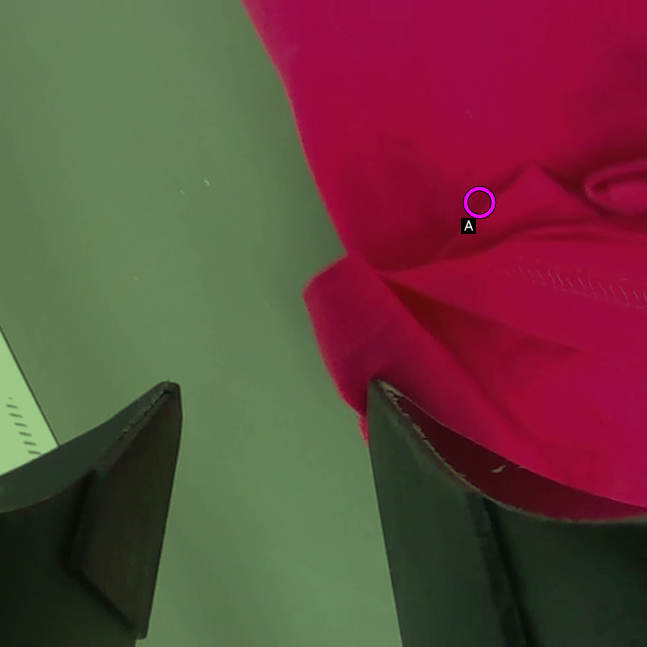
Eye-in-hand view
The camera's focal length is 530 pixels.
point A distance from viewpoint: 153 mm
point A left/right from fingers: 60 mm right
